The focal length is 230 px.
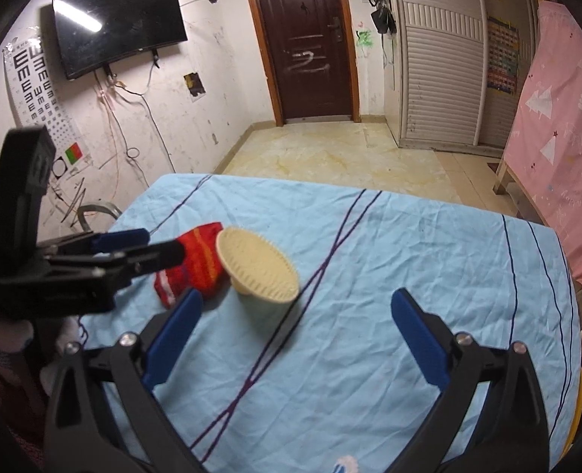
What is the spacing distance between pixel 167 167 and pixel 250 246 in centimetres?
134.6

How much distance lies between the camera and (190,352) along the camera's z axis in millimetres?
145

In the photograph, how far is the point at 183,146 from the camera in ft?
4.448

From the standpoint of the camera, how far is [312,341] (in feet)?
0.463

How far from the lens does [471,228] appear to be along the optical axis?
0.169 metres

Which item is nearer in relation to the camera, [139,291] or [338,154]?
[139,291]

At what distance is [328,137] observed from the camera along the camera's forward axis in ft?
6.514

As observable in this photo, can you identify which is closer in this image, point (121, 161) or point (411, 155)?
point (121, 161)

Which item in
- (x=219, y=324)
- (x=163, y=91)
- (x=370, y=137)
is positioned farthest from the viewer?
(x=370, y=137)

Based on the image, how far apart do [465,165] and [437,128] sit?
380 mm

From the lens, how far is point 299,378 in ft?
0.413

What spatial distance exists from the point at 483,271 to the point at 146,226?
367mm

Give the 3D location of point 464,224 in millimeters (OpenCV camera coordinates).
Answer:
(163, -10, 174)

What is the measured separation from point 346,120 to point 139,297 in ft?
8.263

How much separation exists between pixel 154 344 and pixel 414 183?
161.0 centimetres

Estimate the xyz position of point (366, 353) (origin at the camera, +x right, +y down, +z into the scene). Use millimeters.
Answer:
(48, 75, 129)

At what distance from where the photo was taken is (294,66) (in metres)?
1.872

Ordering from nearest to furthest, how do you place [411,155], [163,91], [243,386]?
[243,386]
[163,91]
[411,155]

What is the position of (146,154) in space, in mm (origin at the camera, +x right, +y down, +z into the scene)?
(-802, -444, 1038)

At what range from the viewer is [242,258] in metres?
0.157

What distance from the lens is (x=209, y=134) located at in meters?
1.651

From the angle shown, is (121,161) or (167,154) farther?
(167,154)

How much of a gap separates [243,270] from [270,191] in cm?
13.2
